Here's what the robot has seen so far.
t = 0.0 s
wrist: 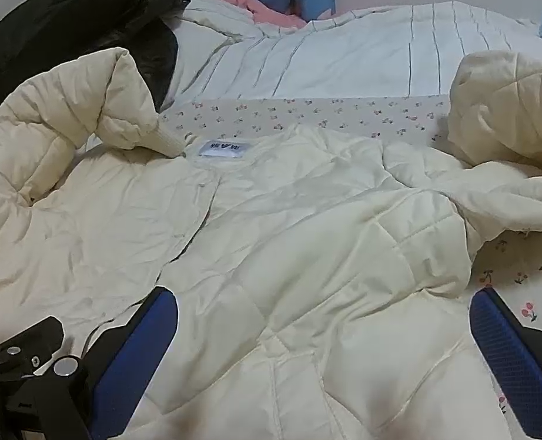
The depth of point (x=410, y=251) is 246 mm.
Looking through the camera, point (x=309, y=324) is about 241 mm away.
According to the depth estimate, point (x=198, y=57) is 735 mm from the camera.
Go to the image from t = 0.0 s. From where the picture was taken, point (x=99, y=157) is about 517 mm away.
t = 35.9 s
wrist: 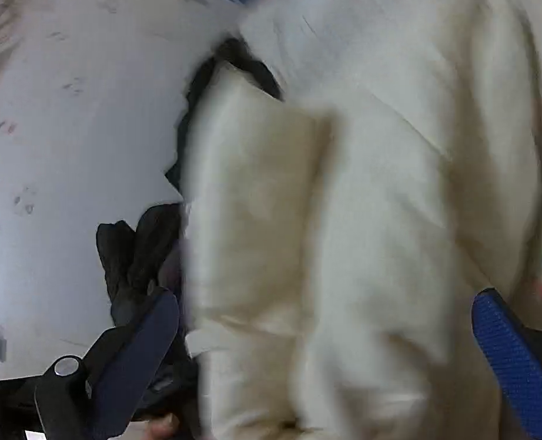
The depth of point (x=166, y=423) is 312 mm.
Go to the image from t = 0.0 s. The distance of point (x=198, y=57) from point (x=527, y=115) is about 670 mm.
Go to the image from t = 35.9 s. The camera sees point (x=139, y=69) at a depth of 1415 mm.
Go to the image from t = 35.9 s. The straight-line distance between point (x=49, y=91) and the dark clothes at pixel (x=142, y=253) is 945 mm.
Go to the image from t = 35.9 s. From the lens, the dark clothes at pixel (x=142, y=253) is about 872 mm away.
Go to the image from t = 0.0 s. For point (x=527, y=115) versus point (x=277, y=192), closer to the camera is point (x=527, y=115).
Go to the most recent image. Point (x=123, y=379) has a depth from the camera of 84 mm.
